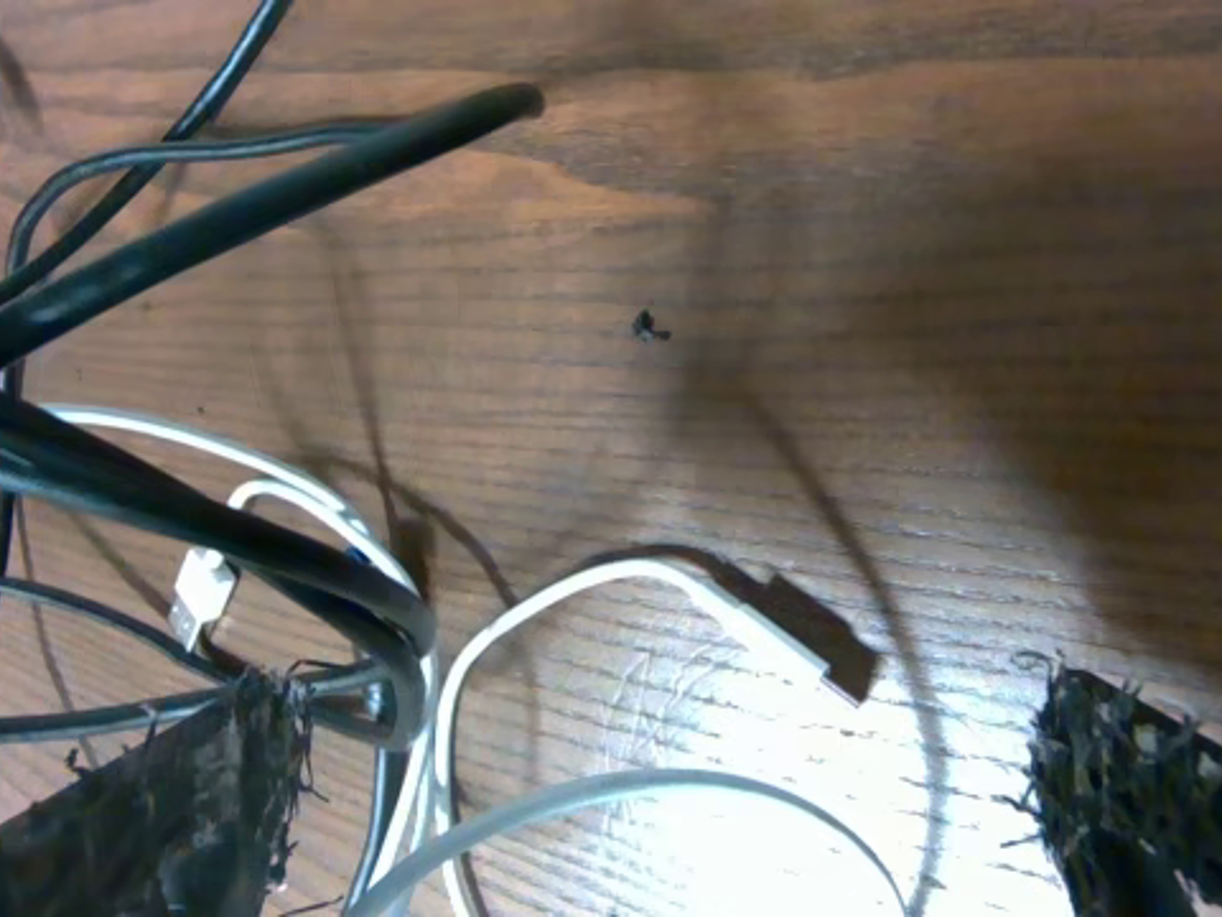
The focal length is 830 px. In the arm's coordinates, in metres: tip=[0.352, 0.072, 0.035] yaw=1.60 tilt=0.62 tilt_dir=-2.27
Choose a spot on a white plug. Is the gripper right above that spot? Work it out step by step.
White plug: pixel (204, 587)
Spot straight below the gripper: (778, 661)
Gap right in the picture ≈ -0.150 m
Gap up in the picture ≈ -0.003 m
Picture right, in the arm's axes = (cos(yaw), sin(yaw)) = (cos(1.60), sin(1.60)) = (-0.029, 1.000)
Picture up, in the arm's axes = (-sin(yaw), cos(yaw)) = (-1.000, -0.029)
Move = gap right × picture right + gap up × picture up = -0.150 × (-0.029, 1.000) + (-0.003) × (-1.000, -0.029) = (0.007, -0.150) m
Target = tip + move = (0.352, 0.072) + (0.007, -0.150) = (0.359, -0.078) m
Distance to move = √(0.007² + (-0.150)²) = 0.150 m
Lined up (within 0.02 m)? 0.150 ≥ 0.02, so no
